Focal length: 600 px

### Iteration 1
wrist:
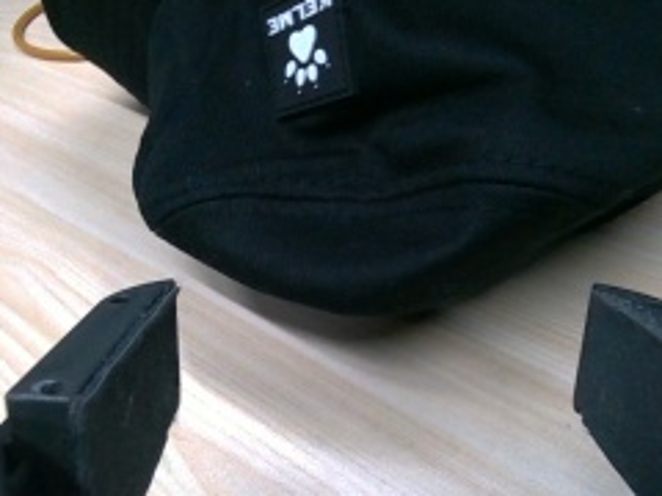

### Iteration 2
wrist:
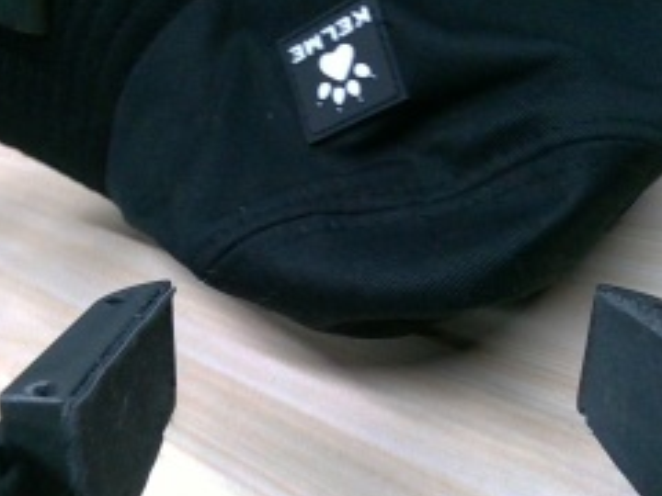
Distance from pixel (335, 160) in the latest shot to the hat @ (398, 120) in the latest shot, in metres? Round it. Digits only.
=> 0.02

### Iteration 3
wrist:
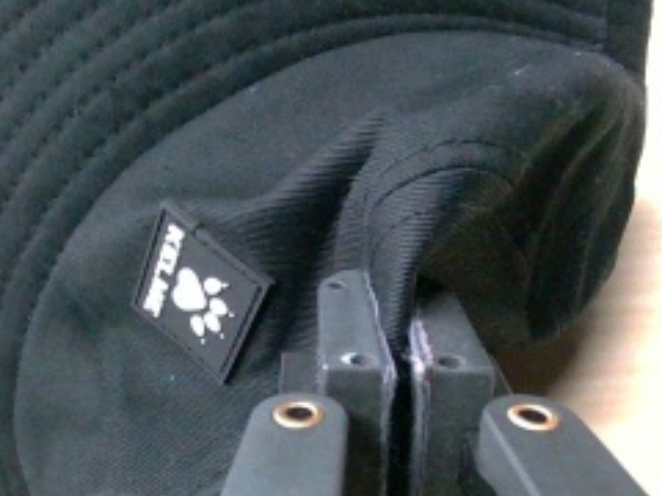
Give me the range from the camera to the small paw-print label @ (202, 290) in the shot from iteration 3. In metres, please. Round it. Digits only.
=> 0.12

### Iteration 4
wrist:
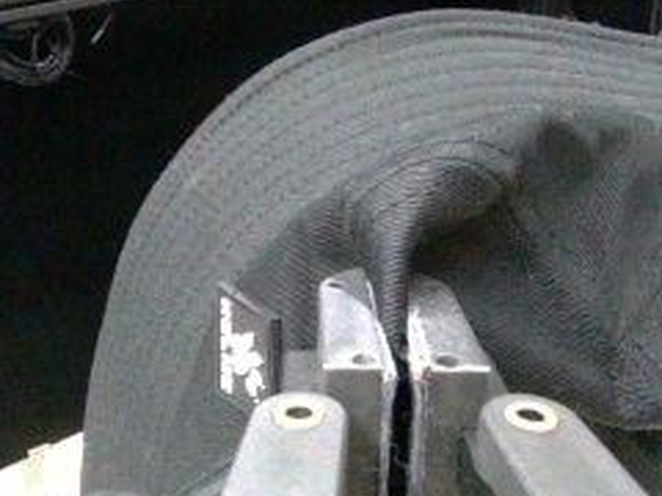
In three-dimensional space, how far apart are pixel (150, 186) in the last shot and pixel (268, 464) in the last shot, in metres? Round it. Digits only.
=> 1.11

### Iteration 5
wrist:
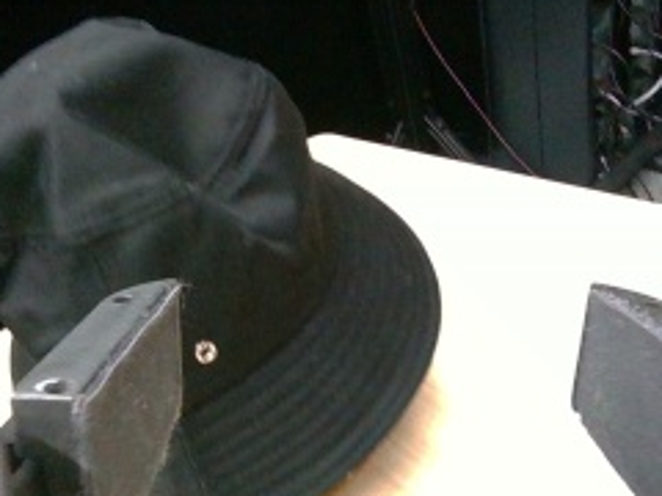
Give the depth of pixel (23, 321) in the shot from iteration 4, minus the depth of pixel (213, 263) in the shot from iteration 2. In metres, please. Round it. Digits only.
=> 0.91
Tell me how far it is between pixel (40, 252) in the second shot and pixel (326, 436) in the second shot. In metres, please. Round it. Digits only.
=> 0.20
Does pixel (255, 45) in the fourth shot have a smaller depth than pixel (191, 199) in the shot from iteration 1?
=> Nope
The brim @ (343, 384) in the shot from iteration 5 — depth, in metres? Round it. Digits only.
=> 0.28
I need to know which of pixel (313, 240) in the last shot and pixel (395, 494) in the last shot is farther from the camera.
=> pixel (395, 494) in the last shot
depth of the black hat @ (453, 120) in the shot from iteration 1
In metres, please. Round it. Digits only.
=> 0.14
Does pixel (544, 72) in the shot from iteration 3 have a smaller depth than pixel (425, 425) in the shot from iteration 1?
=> Yep
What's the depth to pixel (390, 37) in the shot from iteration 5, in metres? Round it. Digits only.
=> 1.49
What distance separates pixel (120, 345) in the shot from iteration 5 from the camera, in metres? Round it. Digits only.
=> 0.08
